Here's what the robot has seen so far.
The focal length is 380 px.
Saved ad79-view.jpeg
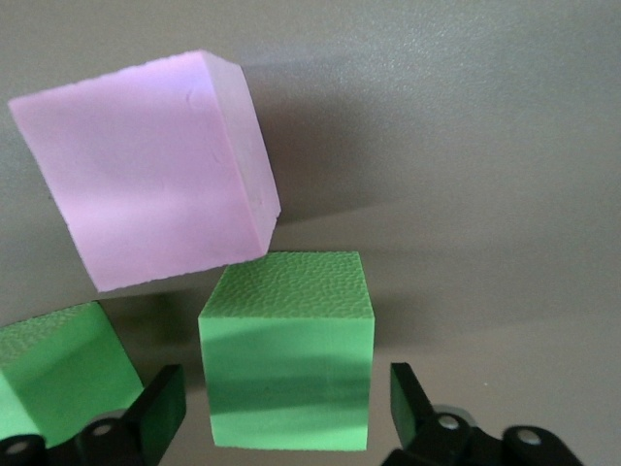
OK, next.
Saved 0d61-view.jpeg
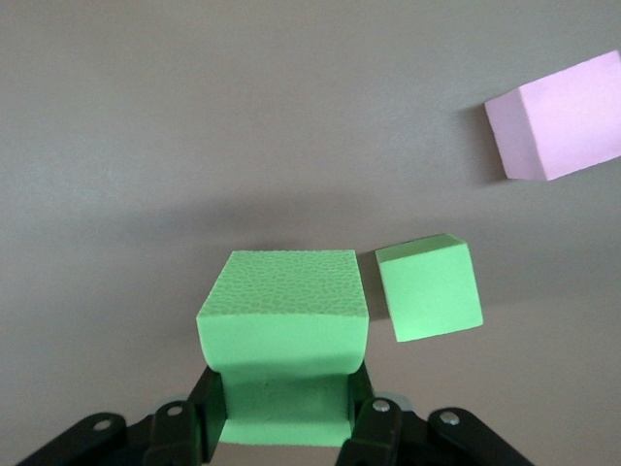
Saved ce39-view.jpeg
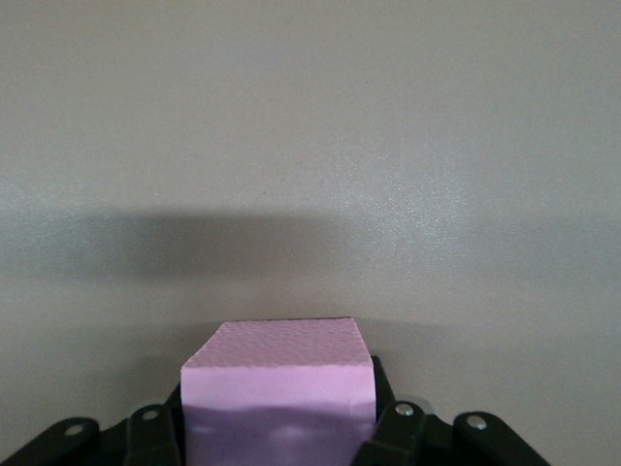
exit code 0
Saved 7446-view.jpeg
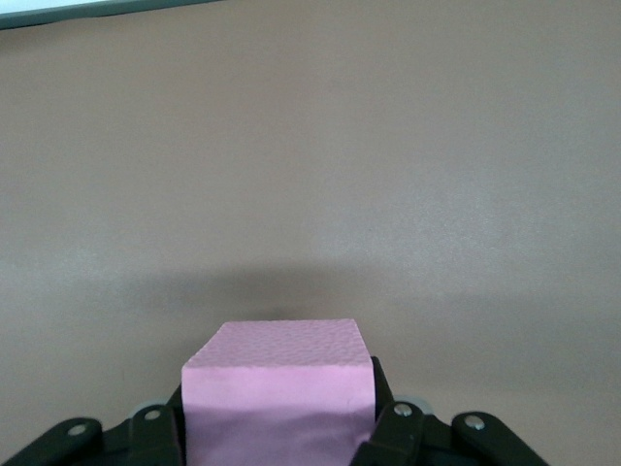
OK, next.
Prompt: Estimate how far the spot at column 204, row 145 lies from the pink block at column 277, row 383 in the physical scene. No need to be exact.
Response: ~25 cm

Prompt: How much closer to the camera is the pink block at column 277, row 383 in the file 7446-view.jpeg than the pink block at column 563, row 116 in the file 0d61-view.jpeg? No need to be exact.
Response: 11 cm

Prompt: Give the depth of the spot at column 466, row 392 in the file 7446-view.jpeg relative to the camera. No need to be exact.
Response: ~28 cm

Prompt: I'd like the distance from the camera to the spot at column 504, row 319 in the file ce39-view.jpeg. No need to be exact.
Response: ~17 cm

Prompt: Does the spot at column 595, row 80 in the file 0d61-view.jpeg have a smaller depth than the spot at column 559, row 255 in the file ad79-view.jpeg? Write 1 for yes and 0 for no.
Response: 0

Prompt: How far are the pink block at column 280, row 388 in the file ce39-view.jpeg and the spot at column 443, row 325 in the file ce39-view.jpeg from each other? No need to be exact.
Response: ~9 cm

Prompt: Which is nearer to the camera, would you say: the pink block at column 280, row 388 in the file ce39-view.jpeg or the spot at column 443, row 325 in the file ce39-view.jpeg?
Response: The pink block at column 280, row 388 in the file ce39-view.jpeg

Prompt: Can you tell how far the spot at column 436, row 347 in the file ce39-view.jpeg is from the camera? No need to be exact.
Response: ~17 cm

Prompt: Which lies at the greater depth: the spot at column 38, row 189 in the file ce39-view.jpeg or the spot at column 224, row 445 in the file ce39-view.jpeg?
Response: The spot at column 38, row 189 in the file ce39-view.jpeg

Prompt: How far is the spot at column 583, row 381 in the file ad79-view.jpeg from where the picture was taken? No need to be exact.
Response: ~20 cm

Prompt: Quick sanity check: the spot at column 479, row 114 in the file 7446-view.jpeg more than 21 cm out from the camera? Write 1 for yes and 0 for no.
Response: 1

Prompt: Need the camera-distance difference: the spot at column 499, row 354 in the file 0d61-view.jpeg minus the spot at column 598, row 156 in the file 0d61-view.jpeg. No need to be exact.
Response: ~9 cm

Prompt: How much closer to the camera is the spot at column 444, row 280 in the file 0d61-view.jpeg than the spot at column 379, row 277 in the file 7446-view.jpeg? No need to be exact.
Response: 4 cm

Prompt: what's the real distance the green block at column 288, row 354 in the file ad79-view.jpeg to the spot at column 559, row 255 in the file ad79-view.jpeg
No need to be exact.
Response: ~14 cm

